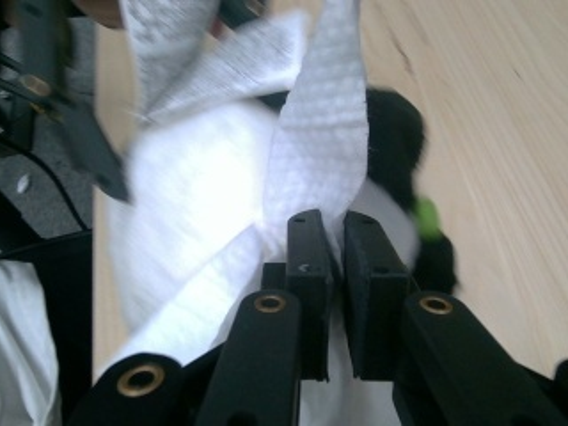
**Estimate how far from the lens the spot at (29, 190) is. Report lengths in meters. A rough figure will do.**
1.10 m

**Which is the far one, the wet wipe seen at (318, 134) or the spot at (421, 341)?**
the wet wipe seen at (318, 134)

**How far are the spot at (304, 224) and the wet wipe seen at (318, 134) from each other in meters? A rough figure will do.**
0.03 m

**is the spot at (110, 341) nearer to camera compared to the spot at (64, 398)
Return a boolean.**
true

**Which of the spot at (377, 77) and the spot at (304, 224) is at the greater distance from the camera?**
the spot at (377, 77)

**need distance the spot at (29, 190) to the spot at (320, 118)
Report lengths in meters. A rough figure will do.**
1.24 m

